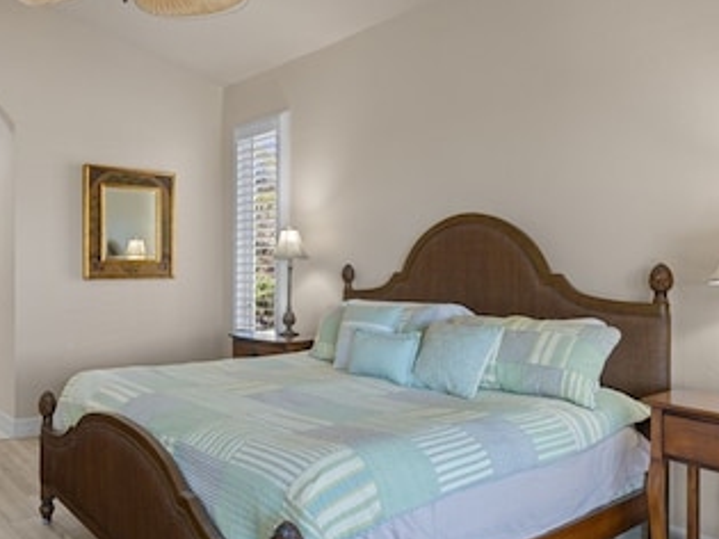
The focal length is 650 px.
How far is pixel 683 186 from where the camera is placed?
127 inches

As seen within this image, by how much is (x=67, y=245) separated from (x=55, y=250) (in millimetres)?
100

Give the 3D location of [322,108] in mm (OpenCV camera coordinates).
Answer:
(-310, -1197, 4874)

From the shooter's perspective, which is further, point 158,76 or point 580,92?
point 158,76

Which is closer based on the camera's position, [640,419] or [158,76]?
[640,419]

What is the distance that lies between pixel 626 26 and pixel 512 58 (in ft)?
1.95

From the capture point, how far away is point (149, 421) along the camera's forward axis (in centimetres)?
238

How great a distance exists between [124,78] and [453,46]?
105 inches

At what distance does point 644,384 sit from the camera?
3261 mm

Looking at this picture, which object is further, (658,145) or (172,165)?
(172,165)

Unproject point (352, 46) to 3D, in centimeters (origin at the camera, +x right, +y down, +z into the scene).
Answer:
(-9, -157, 466)

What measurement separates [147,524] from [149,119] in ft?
12.7

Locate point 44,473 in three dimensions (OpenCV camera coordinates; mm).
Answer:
(-1589, 1030, 3015)

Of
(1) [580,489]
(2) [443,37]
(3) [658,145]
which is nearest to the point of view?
(1) [580,489]

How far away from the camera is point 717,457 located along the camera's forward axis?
2.56 meters

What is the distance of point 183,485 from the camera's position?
80.1 inches

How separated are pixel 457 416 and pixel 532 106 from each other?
1.97m

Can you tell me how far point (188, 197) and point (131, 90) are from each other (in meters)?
1.00

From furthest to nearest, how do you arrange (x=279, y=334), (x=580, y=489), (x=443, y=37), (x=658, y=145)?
(x=279, y=334), (x=443, y=37), (x=658, y=145), (x=580, y=489)

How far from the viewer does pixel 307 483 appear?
177cm

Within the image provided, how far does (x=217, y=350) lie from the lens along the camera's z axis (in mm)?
5721

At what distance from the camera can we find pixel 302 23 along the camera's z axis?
179 inches

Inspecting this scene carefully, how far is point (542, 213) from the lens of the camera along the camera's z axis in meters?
3.71
